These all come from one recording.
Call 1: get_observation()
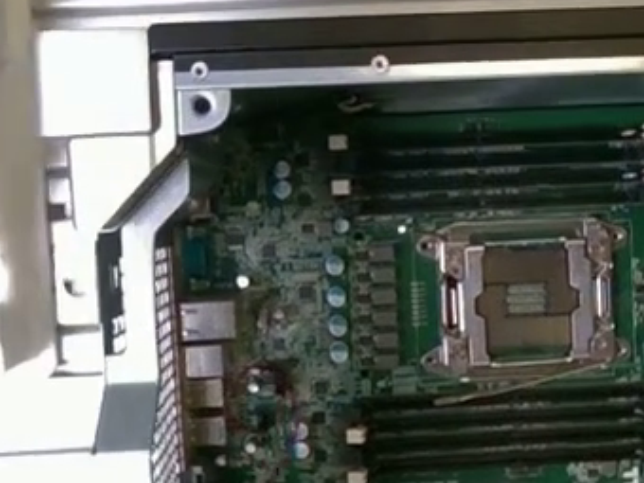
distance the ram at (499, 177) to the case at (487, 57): 158 mm.
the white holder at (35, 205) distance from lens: 375 mm.
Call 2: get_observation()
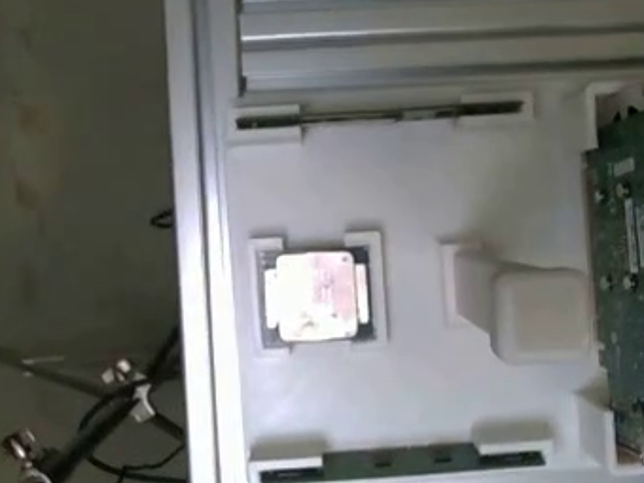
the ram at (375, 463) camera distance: 361 mm.
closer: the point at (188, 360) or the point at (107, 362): The point at (188, 360).
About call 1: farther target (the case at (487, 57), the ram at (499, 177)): The ram.
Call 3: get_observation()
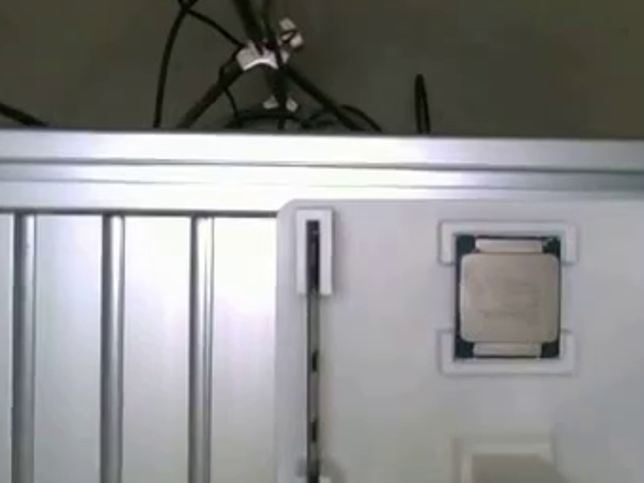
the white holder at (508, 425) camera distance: 324 mm.
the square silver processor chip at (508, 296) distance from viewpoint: 311 mm.
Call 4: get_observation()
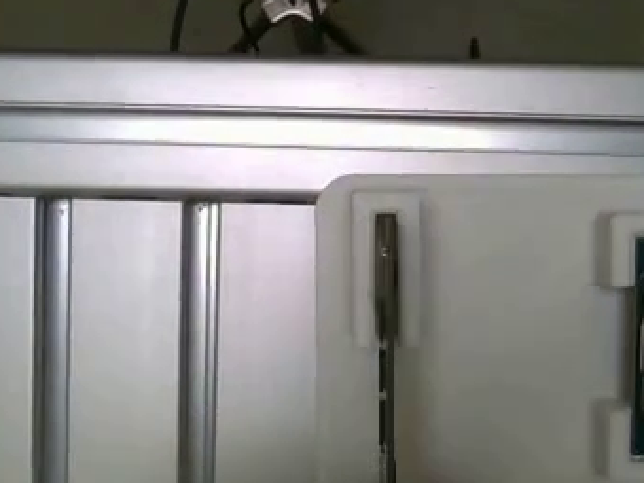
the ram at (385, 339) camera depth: 173 mm.
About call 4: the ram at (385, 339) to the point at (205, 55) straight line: 90 mm.
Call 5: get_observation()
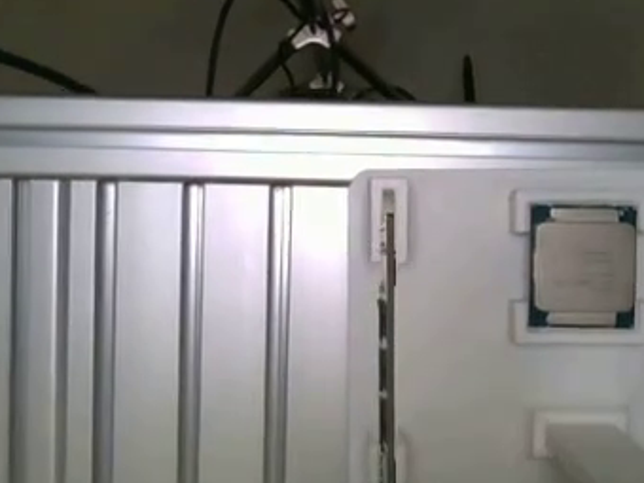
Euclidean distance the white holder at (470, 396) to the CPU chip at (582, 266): 75 mm.
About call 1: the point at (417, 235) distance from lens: 362 mm.
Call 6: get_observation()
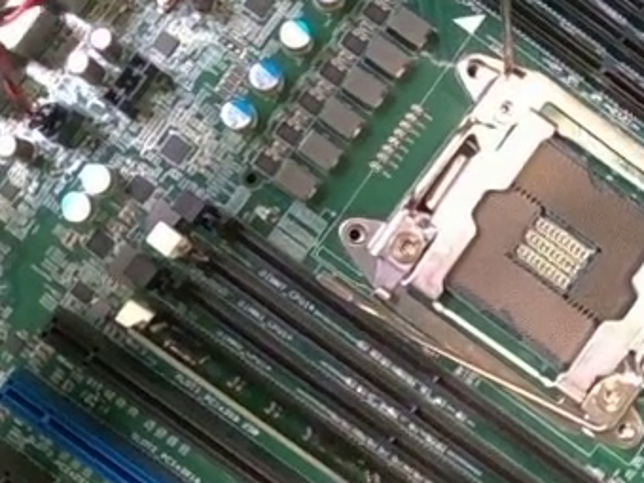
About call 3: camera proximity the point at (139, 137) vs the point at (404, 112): The point at (139, 137).
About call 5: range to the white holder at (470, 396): 327 mm.
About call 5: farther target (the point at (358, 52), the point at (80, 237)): The point at (358, 52).
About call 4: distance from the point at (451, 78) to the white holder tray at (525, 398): 85 mm.
